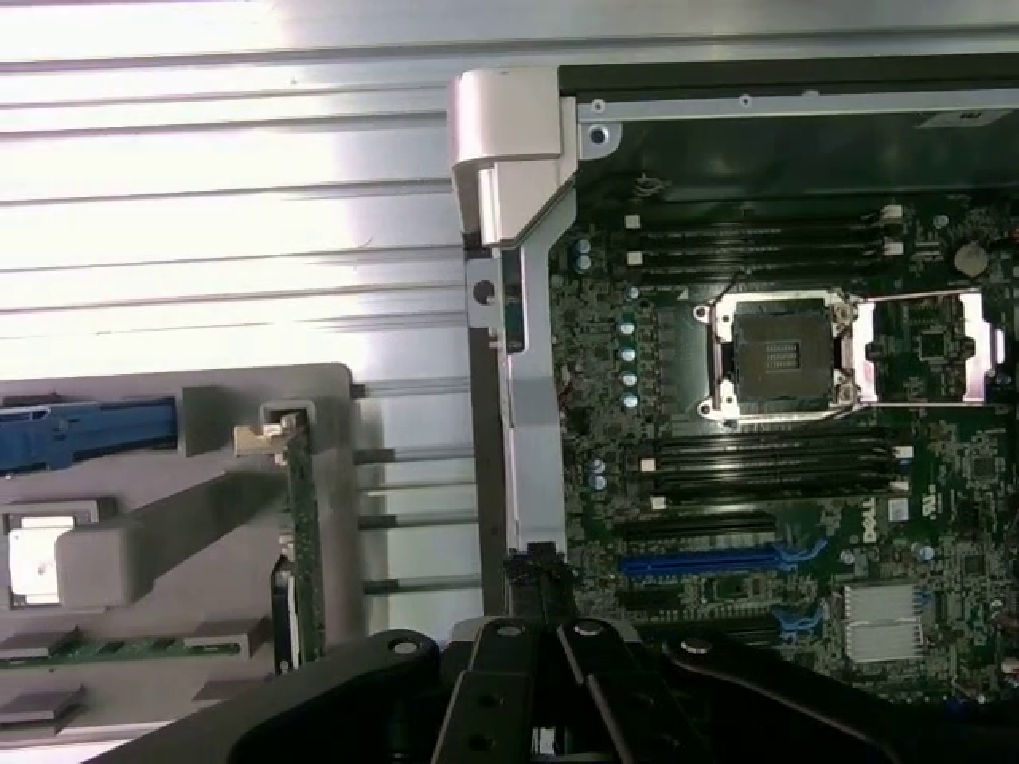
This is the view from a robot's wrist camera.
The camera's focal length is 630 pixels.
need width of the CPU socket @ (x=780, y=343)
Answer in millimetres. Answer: approx. 82 millimetres
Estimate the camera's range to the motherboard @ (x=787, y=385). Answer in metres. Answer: approx. 0.361 metres
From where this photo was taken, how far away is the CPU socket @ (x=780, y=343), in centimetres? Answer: approx. 36.0 centimetres
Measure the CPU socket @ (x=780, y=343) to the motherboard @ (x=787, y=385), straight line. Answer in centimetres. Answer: approx. 2.5 centimetres
